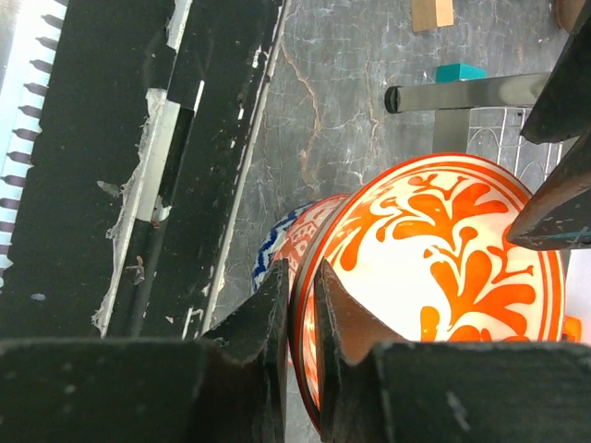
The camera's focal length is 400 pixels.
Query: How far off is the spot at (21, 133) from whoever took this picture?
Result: Approximately 18.5 centimetres.
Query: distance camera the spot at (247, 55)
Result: Approximately 25.1 centimetres.
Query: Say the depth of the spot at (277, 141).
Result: Approximately 27.7 centimetres.
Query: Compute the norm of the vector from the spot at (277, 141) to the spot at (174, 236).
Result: Approximately 9.5 centimetres.
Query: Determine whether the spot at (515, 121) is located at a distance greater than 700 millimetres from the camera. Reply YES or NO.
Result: NO.
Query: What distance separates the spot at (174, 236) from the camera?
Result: Approximately 24.2 centimetres.
